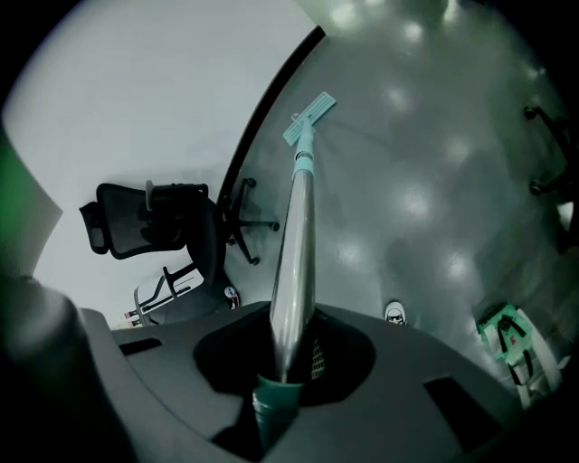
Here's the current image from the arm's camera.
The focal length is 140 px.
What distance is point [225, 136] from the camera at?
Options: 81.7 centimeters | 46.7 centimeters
81.7 centimeters
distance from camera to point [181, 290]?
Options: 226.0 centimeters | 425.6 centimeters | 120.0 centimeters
120.0 centimeters
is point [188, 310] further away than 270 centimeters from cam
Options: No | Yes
No
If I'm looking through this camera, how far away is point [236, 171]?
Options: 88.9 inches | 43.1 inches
43.1 inches
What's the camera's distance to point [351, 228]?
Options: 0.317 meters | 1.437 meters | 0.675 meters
0.675 meters
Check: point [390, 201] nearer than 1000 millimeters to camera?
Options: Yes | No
Yes
